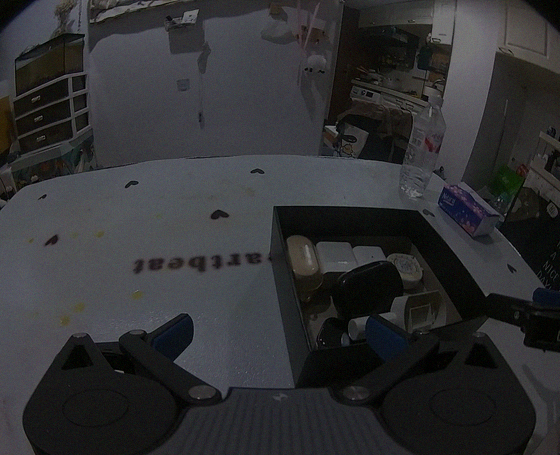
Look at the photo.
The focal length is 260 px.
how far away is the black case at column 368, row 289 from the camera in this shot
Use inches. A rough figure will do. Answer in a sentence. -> That's 9 inches.
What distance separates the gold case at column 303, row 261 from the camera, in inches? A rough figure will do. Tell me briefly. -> Roughly 10 inches.
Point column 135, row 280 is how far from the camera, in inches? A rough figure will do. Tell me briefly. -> Somewhere near 11 inches.
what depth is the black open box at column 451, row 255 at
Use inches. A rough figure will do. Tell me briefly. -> Roughly 10 inches from the viewpoint.
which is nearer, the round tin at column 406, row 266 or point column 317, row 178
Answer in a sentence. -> The round tin at column 406, row 266 is the nearer one.
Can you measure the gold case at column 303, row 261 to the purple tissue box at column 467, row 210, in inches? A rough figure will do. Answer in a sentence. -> It comes to 15 inches.
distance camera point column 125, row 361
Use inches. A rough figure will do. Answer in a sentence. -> The camera is 3 inches from point column 125, row 361.
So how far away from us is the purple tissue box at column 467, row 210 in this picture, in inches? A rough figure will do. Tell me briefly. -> 16 inches from the camera.
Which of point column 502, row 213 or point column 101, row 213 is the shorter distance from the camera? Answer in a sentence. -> Point column 101, row 213 is closer to the camera.
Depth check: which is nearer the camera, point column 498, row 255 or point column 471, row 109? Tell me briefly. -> Should be point column 498, row 255.
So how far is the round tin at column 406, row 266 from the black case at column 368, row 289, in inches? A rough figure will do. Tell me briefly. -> ~4 inches
